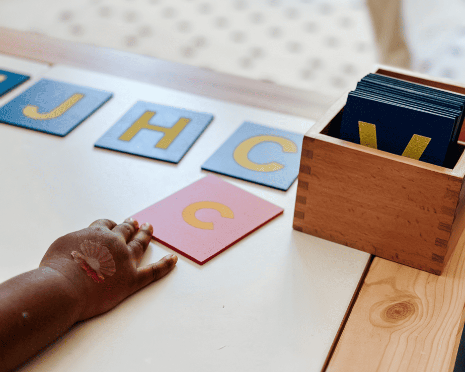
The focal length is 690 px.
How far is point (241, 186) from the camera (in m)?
0.77
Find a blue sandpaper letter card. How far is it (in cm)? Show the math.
Location: (156, 132)
Edge pixels: (95, 143), (209, 123)
Apparent span = sqrt((209 - 95)^2 + (143 - 123)^2) = 116 px
Real span: about 14.3 cm
Depth = focal length * real span / apparent span = 690 * 14.3 / 116 = 85.1 cm
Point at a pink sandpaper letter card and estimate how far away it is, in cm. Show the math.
Location: (207, 218)
Edge pixels: (139, 221), (281, 208)
Apparent span = sqrt((281 - 139)^2 + (221 - 208)^2) = 143 px
Real span: about 14.9 cm
Depth = focal length * real span / apparent span = 690 * 14.9 / 143 = 71.9 cm
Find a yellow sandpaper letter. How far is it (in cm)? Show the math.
Location: (409, 150)
Edge pixels: (359, 132), (425, 149)
Apparent span = sqrt((425 - 359)^2 + (149 - 132)^2) = 68 px
Real span: about 6.4 cm
Depth = focal length * real span / apparent span = 690 * 6.4 / 68 = 64.9 cm
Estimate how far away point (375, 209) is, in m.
0.66
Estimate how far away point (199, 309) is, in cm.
61.6
